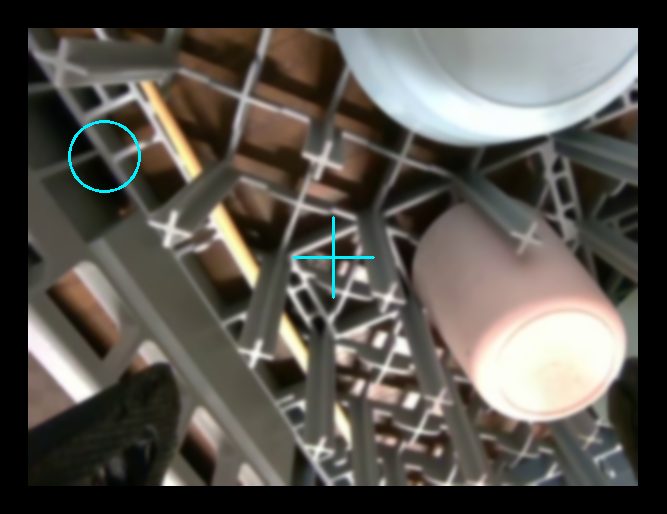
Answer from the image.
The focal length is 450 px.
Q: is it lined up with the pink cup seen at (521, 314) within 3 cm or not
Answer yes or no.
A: No
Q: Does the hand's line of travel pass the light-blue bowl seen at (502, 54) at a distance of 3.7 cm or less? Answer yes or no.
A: No
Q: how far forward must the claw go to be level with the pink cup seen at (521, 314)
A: Roughly 5.4 cm
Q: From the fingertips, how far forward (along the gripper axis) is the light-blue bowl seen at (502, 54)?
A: Roughly 6.8 cm
